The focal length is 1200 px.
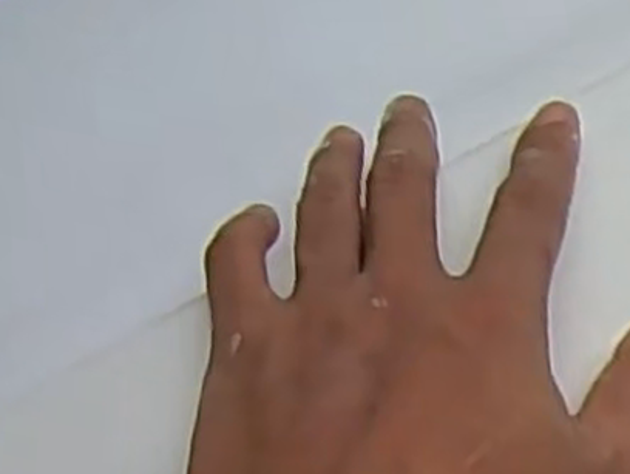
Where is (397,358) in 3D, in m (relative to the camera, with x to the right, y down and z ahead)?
(0.020, 0.030, 0.296)

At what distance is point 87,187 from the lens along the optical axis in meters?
0.417

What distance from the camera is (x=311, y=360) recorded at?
0.298m

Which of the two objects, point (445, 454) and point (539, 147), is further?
point (539, 147)

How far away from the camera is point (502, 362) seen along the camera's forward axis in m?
0.295

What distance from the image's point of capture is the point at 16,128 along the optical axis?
0.419 m

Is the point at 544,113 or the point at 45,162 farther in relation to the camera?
the point at 45,162

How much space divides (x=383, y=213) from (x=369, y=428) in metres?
0.077

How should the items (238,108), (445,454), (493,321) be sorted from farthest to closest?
(238,108) → (493,321) → (445,454)

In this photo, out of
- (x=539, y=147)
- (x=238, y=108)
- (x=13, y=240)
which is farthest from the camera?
(x=238, y=108)

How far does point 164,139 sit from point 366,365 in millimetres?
169

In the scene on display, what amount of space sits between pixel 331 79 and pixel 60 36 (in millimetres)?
105

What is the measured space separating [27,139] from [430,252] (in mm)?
162

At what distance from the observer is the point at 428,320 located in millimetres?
305

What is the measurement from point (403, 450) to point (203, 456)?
56mm

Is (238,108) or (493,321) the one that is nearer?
(493,321)

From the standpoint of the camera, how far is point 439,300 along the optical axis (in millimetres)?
312

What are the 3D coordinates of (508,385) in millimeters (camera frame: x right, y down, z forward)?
(46, 35, 290)

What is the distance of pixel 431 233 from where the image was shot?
1.119 feet

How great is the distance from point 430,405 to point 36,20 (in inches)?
9.60

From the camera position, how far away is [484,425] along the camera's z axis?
28.0 cm

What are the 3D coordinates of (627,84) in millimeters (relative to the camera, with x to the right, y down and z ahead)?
(102, -50, 395)

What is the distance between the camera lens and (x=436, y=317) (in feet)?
1.006
